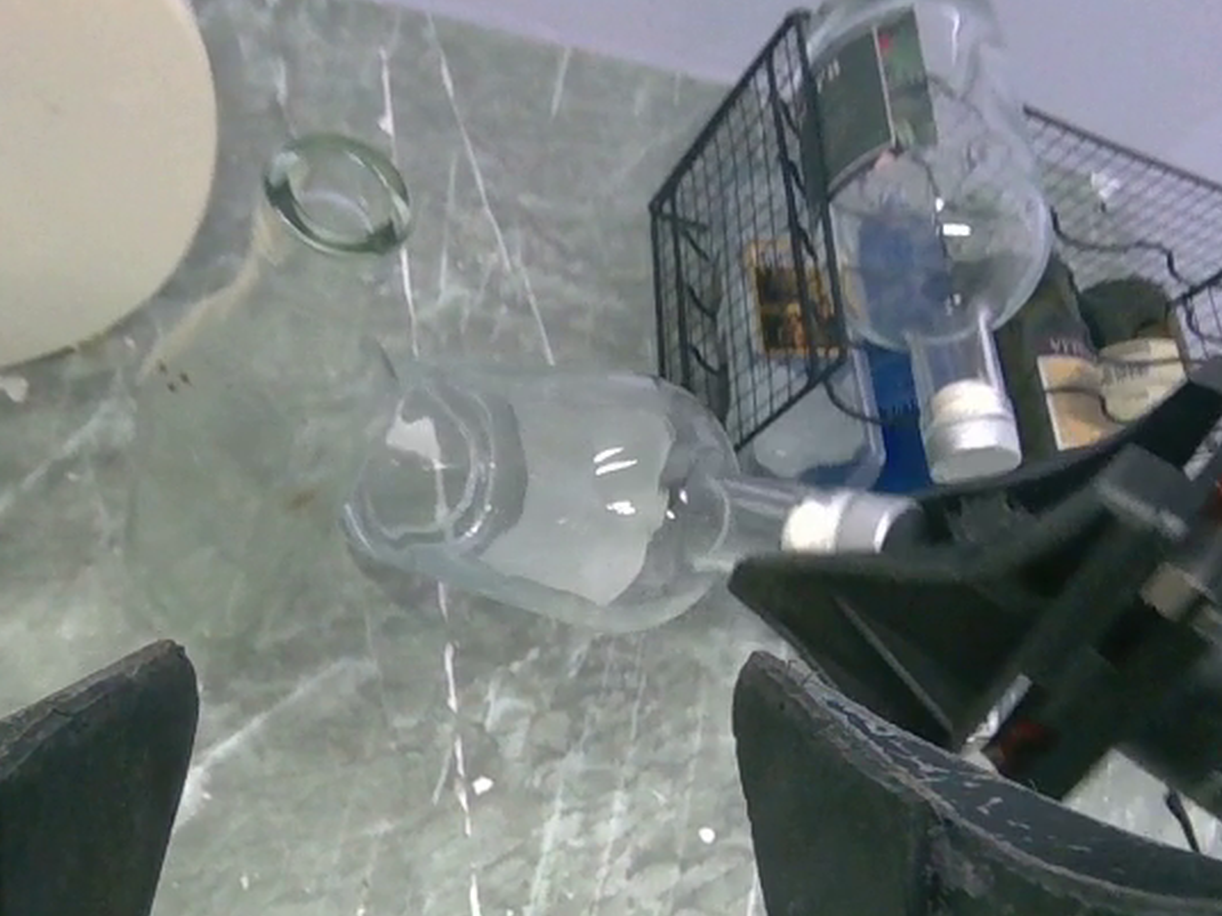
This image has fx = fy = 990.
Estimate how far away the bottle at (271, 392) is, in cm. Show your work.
True size ≈ 5.4 cm
Edge pixels: (154, 347), (367, 430)
Size in the image = sqrt((367 - 154)^2 + (430 - 347)^2) = 229 px
Distance = focal length * true size / size in the image = 990 * 5.4 / 229 = 23.3 cm
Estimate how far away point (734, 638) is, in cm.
50.2
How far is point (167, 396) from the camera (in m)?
0.23
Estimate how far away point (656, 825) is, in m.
0.45
